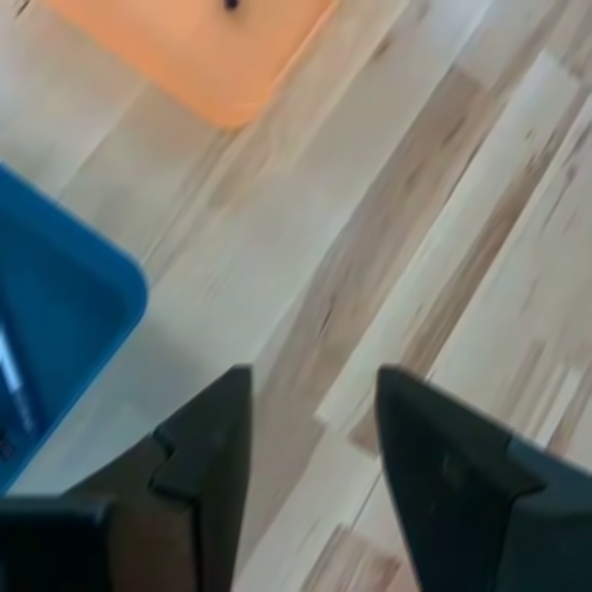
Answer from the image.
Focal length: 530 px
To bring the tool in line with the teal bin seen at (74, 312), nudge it left.
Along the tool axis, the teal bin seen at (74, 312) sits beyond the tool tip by 0.16 m.
